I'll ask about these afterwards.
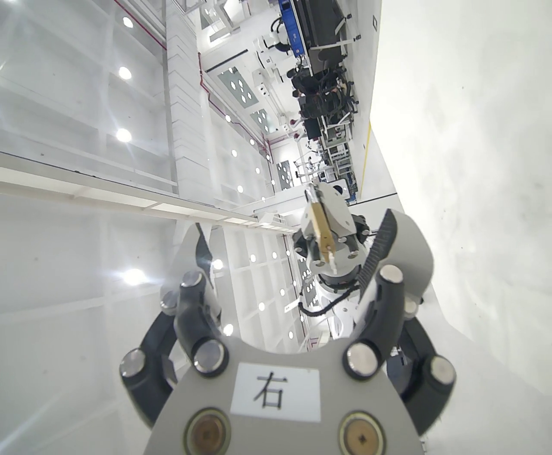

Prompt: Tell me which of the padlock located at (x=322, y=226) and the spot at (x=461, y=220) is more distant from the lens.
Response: The spot at (x=461, y=220).

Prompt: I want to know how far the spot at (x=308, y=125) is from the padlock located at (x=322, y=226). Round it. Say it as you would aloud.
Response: Four hundred sixty-six centimetres.

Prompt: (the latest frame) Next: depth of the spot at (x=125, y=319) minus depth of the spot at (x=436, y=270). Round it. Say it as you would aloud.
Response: Two hundred fourteen centimetres.

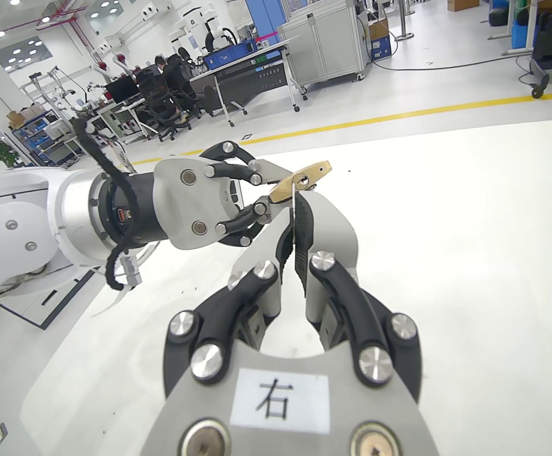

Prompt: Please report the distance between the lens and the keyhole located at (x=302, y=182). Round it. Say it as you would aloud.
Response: Seventeen centimetres.

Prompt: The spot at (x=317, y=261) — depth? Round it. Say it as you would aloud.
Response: Nine centimetres.

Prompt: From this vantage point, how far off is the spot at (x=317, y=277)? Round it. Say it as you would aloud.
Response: Nine centimetres.

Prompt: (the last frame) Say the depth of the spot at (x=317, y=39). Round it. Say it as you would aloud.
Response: Two hundred forty-two centimetres.

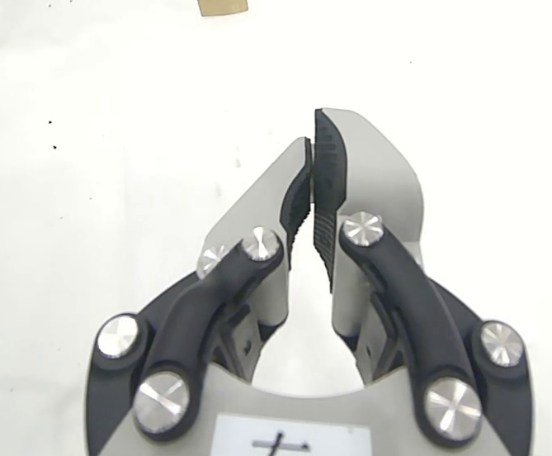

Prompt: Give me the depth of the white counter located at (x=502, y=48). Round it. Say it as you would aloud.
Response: Thirty centimetres.

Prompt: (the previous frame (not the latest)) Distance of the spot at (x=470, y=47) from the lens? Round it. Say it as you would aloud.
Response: Two hundred six centimetres.

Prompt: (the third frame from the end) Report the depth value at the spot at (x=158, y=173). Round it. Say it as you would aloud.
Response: Three hundred thirty-seven centimetres.

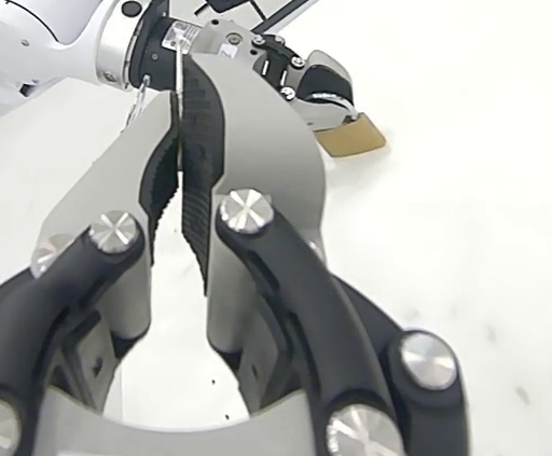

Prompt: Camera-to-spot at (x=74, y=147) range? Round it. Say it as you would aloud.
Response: Two hundred sixty-five centimetres.

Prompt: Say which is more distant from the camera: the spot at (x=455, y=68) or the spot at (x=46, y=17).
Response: The spot at (x=455, y=68).

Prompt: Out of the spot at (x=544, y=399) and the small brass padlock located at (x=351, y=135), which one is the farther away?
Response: The small brass padlock located at (x=351, y=135).

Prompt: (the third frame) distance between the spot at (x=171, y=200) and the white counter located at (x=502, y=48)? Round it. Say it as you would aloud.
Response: Twenty-nine centimetres.

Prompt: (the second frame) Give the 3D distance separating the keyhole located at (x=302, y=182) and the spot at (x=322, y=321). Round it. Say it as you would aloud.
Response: Eleven centimetres.

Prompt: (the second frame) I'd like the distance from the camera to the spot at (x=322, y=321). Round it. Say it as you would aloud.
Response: Nine centimetres.

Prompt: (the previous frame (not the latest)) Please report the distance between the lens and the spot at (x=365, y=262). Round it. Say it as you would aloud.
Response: Nine centimetres.

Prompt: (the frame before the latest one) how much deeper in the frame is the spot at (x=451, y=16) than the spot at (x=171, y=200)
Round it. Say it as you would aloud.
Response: Seven centimetres.

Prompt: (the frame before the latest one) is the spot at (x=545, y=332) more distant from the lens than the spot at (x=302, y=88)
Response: No.

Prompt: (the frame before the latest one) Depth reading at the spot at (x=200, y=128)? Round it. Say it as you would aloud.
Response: Twenty-eight centimetres.

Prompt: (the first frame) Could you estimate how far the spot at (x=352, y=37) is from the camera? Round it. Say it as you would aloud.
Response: Two hundred eighty-four centimetres.

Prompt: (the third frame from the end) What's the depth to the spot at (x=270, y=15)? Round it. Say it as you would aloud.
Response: Three hundred ten centimetres.

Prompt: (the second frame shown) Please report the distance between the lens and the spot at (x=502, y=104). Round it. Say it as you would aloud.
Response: One hundred thirty-six centimetres.

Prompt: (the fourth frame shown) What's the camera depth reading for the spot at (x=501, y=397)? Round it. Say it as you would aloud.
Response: Twenty-six centimetres.

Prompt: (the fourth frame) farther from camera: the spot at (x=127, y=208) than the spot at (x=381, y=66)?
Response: No.

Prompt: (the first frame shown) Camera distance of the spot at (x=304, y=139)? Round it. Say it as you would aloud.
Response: Six hundred two centimetres.

